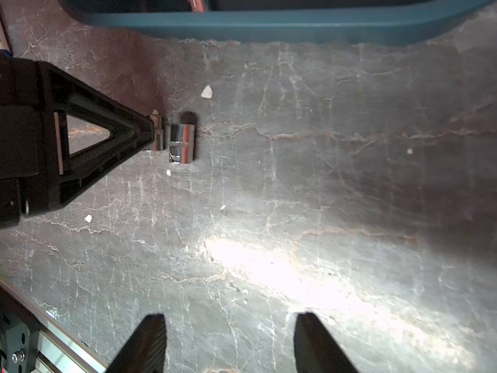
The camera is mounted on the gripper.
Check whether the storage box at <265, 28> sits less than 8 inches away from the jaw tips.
yes
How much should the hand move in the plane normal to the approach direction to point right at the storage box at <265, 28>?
right: 0.6 inches, then up: 3.2 inches
